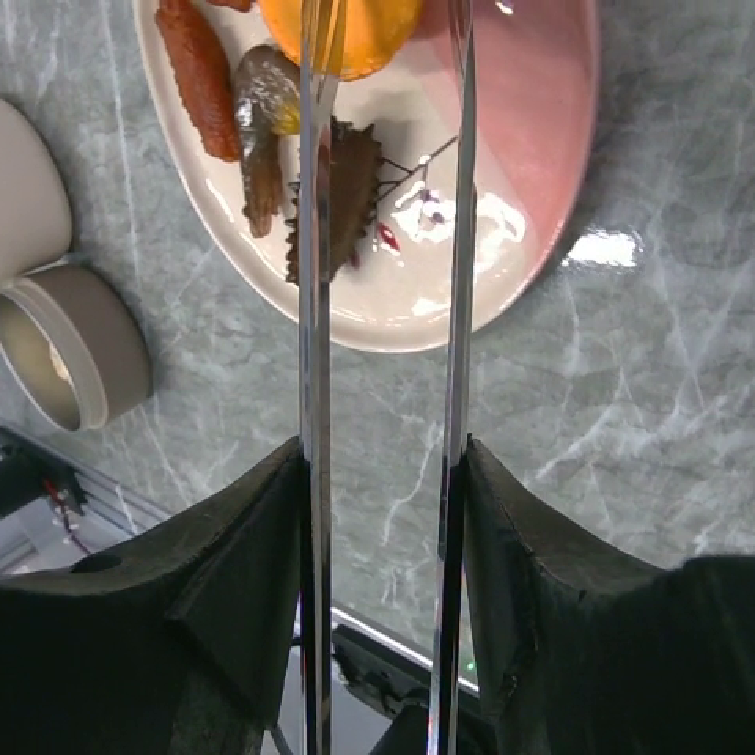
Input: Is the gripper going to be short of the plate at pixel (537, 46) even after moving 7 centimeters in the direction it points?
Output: Yes
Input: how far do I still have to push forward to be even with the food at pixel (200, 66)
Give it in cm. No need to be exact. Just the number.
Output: 17
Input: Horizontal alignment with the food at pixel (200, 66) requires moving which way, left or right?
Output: left
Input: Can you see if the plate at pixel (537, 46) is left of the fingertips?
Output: No
